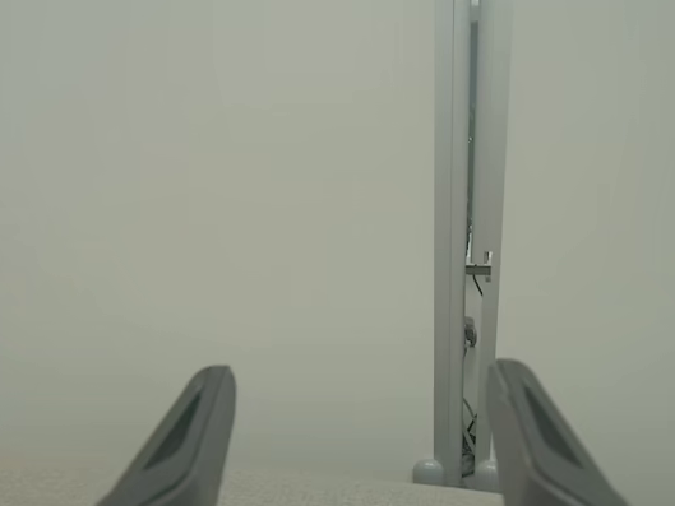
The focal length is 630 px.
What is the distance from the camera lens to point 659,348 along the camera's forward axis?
653mm

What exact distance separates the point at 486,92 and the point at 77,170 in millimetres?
496

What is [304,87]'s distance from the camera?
2.302 ft

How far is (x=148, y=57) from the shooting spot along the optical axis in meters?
0.736

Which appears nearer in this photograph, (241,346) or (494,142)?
(494,142)

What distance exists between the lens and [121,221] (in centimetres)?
78.4

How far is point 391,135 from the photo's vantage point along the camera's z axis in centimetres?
68.9

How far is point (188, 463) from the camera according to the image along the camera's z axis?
0.084 m

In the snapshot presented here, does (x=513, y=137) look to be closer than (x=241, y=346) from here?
Yes

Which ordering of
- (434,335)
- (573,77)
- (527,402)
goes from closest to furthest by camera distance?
(527,402), (573,77), (434,335)

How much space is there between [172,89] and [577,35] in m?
0.443

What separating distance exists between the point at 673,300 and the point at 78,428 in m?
0.762

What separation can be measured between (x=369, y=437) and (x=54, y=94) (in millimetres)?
564

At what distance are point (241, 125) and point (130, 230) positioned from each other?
7.68 inches

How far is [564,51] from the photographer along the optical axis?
0.631 m

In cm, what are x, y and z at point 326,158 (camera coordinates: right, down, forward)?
(-1.2, -10.5, 71.0)

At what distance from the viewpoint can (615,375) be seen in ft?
2.202

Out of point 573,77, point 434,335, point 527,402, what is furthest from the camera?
point 434,335

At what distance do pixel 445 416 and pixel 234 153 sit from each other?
1.292 feet

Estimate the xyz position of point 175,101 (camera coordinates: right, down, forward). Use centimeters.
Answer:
(-18.7, -17.5, 73.8)

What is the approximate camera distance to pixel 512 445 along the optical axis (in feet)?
0.298

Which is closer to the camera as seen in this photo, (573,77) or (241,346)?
(573,77)

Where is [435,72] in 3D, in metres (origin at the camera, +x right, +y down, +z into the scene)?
(0.104, -0.191, 0.668)
